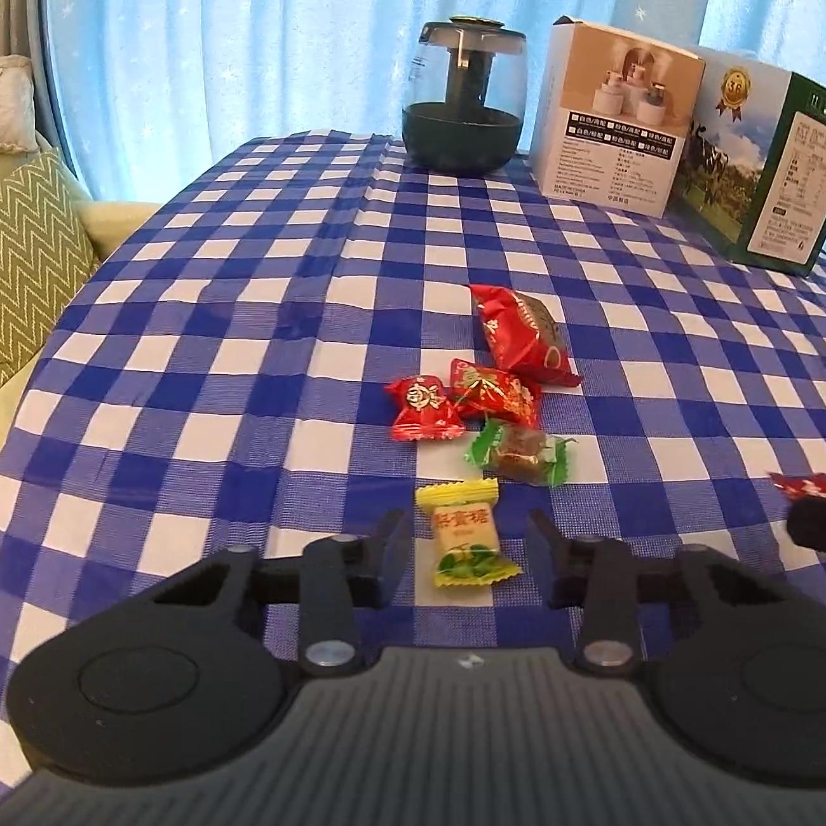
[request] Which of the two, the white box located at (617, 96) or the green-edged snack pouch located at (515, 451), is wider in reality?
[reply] the white box
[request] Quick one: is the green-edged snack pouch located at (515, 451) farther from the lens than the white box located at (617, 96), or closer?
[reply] closer
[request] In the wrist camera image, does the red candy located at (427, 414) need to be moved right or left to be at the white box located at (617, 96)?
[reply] right
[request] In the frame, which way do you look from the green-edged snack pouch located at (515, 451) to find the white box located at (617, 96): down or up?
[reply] up
